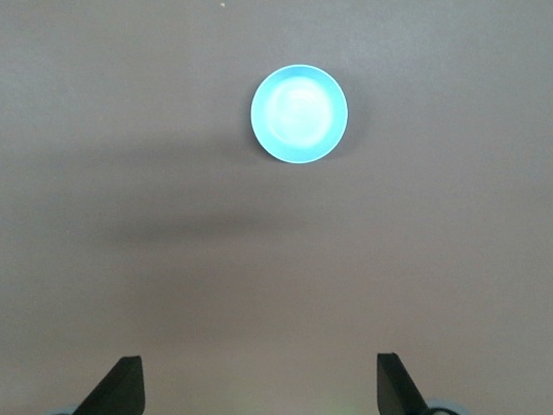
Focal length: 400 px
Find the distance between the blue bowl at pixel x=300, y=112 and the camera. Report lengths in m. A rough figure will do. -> In camera coordinates, the blue bowl at pixel x=300, y=112 has a depth of 0.53 metres.
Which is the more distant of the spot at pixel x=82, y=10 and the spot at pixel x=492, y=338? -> From the camera's viewpoint, the farther of the spot at pixel x=82, y=10 and the spot at pixel x=492, y=338 is the spot at pixel x=492, y=338.
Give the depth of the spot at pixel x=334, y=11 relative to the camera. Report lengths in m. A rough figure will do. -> By my estimate, the spot at pixel x=334, y=11 is 0.50 metres from the camera.
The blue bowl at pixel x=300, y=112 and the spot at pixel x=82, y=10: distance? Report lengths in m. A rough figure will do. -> The Euclidean distance from the blue bowl at pixel x=300, y=112 to the spot at pixel x=82, y=10 measures 0.30 metres.
